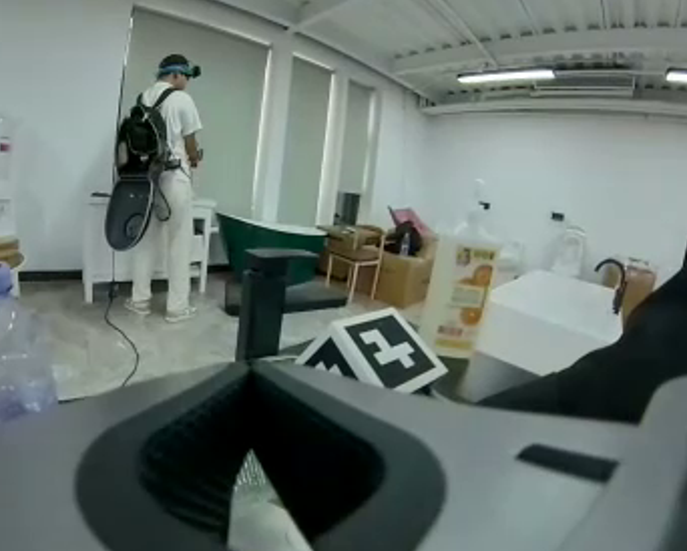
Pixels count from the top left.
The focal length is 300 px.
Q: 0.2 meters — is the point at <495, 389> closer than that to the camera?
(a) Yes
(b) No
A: b
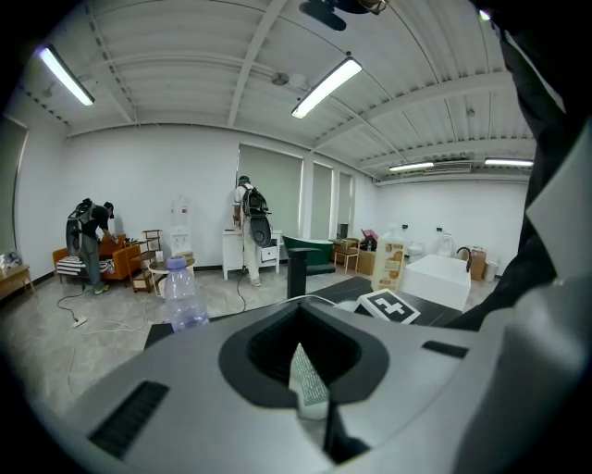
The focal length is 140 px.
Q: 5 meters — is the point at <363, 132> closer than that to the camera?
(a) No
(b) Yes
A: b
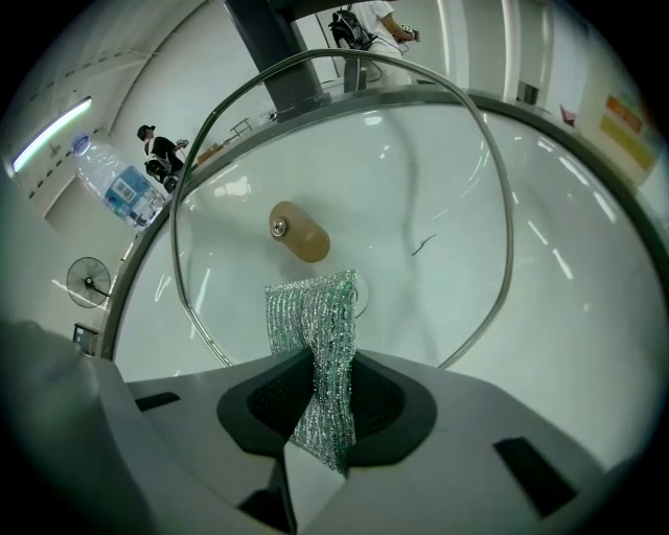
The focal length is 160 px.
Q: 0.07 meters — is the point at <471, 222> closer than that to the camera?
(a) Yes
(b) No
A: b
